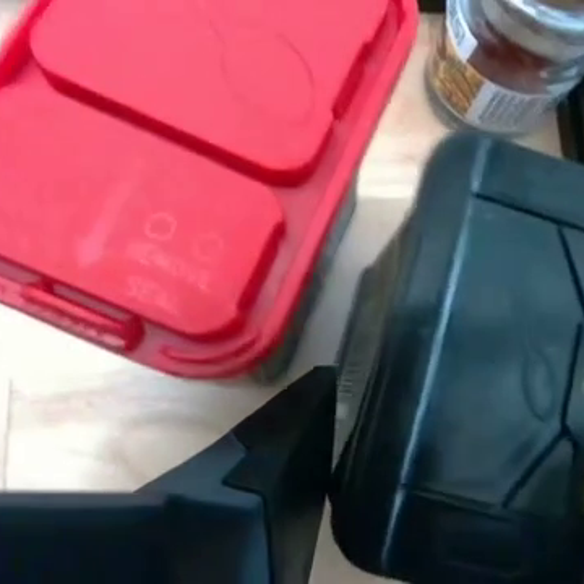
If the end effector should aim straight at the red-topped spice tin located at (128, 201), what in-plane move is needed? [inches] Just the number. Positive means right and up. [-1.5, +1.7]
